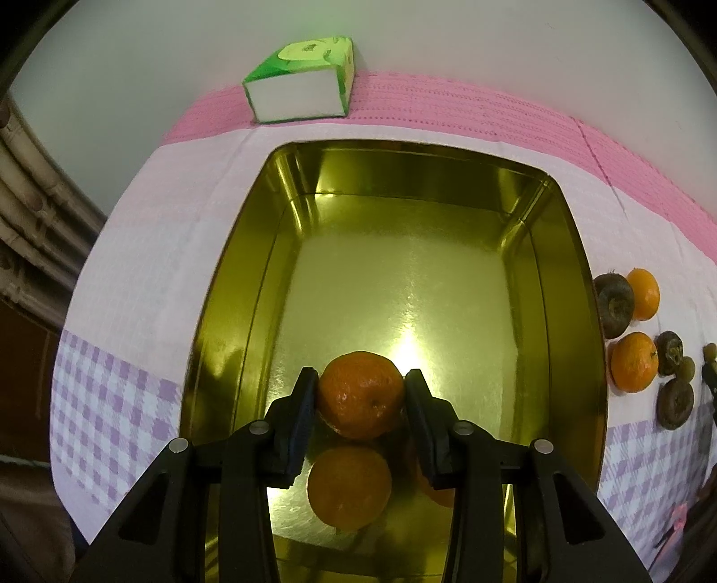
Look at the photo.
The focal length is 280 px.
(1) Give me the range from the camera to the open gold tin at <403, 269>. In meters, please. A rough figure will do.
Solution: 0.16 m
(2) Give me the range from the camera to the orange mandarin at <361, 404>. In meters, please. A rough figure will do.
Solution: 0.10 m
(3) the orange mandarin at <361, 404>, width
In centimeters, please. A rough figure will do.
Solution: 3 cm
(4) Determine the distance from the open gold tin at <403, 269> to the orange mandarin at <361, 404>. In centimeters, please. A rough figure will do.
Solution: 8 cm
